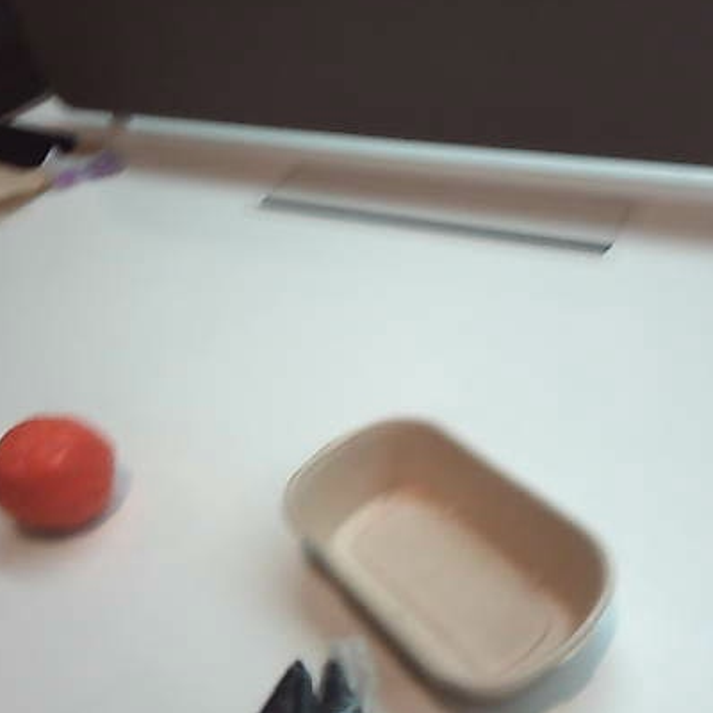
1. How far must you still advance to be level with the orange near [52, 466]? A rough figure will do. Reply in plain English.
Roughly 321 mm.
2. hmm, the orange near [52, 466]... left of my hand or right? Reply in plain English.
left
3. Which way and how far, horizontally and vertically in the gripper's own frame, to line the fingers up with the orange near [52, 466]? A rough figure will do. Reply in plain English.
It's 207 mm to the left and 230 mm down.
